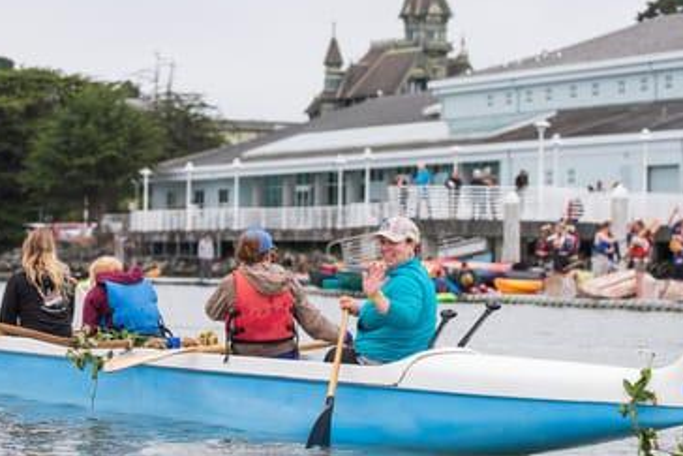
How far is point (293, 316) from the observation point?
53.7ft

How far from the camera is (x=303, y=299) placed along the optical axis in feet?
53.0

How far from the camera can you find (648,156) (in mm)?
65263

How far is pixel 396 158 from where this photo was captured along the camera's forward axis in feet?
259

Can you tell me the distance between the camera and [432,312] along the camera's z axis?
1531 centimetres

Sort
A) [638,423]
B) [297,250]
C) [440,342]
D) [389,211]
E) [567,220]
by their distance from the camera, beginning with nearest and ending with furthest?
[638,423]
[440,342]
[567,220]
[389,211]
[297,250]

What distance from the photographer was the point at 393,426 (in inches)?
594

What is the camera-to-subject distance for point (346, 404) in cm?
1526

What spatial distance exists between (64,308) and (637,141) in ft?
159

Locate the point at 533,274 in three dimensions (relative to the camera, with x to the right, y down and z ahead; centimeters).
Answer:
(521, 127, 5139)

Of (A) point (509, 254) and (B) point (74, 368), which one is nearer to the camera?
(B) point (74, 368)

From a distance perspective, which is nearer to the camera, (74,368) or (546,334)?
(74,368)

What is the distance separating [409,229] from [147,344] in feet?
11.6

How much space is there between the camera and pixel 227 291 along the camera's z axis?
1600cm

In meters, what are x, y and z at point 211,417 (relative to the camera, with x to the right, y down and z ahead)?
(-1.15, 1.67, 16.64)

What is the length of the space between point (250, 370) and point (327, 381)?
1.01m

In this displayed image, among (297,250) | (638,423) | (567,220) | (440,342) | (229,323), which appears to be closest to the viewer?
(638,423)

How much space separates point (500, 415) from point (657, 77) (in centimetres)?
6167

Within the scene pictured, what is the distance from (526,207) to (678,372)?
4845 cm

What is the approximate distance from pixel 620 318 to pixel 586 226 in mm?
18794

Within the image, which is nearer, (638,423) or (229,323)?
(638,423)

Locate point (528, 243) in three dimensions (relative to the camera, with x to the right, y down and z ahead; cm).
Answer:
(622, 50, 6319)

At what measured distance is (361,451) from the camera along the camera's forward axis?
15247mm
